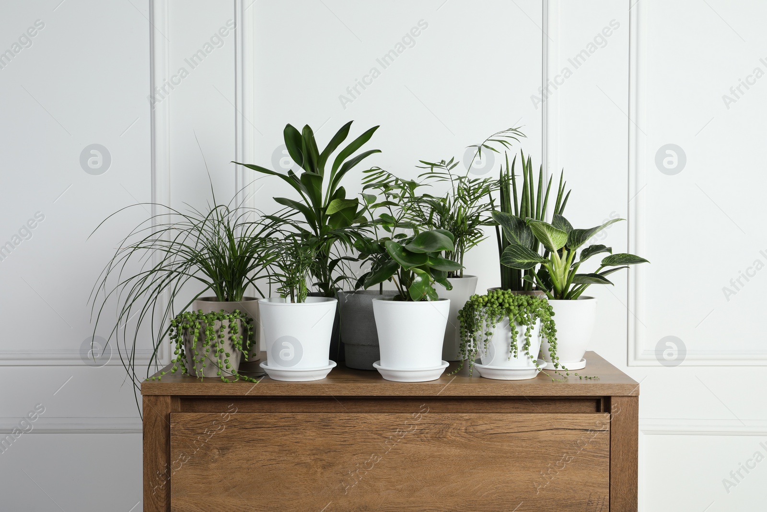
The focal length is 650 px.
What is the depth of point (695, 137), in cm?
138.5
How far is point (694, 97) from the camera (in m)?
1.385
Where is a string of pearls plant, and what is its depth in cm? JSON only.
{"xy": [517, 314], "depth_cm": 101.8}
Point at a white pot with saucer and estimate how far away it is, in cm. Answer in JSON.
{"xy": [297, 338], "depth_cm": 102.6}
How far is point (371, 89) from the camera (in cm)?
140.7
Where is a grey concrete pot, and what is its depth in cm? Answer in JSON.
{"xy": [360, 327], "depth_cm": 111.4}
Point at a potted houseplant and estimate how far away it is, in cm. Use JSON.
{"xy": [324, 204], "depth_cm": 114.1}
